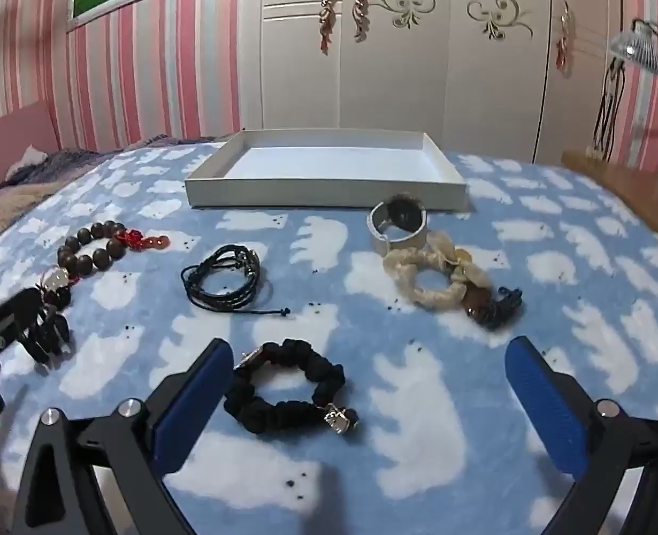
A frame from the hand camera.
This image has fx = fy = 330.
Operator: the point at (x=508, y=416) vs the point at (x=283, y=366), which is further away
Tell me briefly.
Robot: The point at (x=283, y=366).
Operator: Give the depth of the point at (x=112, y=74) relative to the camera. Tell me briefly.
Robot: Roughly 65.4in.
Operator: what depth is the point at (x=274, y=472) at
Answer in a sentence.
Robot: It's roughly 5.4in from the lens.
Operator: Which lies at a shorter distance from the camera: the point at (x=506, y=36) or the point at (x=275, y=463)? Tell me briefly.
Robot: The point at (x=275, y=463), I think.
Operator: how far away is the point at (x=586, y=364) from the camera in this shot
Answer in a sentence.
Robot: It's roughly 6.7in from the lens.
Operator: The point at (x=586, y=364) to the point at (x=275, y=463), how far? Tell me briefly.
Robot: Just about 8.2in.
